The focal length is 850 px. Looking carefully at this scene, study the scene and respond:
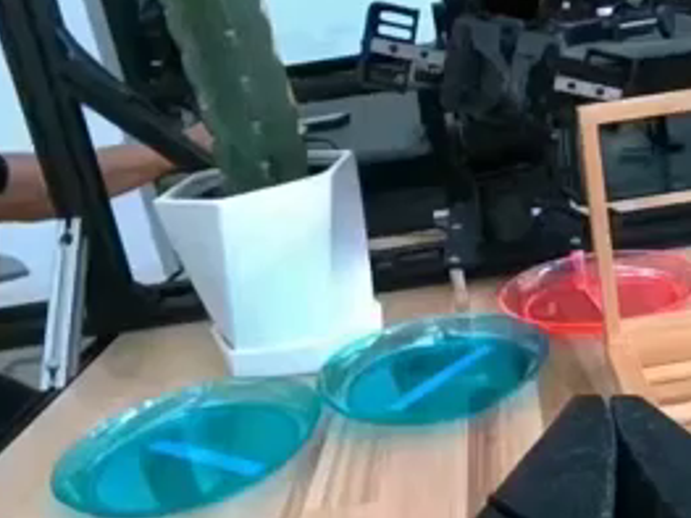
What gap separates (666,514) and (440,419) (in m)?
0.455

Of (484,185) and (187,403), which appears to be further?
(484,185)

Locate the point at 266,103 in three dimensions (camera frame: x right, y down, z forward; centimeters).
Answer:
(-5.1, -10.7, 62.1)

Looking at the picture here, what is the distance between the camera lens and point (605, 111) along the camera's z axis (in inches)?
18.59

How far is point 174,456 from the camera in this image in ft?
1.818

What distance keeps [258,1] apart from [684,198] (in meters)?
0.425

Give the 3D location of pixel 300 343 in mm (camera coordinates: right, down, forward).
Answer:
(-29, 60, 631)

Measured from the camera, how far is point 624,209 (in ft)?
2.606

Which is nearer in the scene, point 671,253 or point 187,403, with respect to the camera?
point 187,403

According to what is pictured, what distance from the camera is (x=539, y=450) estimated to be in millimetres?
83

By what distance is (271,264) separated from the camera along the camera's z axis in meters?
0.607

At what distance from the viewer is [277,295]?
617mm

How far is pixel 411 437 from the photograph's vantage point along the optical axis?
510 mm

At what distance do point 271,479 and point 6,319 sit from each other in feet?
1.434

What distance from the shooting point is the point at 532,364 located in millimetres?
551

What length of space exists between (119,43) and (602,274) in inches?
120.22

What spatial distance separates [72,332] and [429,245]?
1.022ft

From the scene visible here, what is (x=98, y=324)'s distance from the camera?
0.813 metres

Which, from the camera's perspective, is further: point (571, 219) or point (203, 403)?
point (571, 219)

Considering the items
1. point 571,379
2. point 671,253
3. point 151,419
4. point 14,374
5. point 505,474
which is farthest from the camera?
point 14,374

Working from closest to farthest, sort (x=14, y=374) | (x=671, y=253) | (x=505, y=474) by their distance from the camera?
(x=505, y=474) < (x=671, y=253) < (x=14, y=374)

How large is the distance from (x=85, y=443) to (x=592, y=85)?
0.405 meters

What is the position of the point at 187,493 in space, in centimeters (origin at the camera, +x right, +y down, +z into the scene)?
(-8.5, 13.1, 50.3)
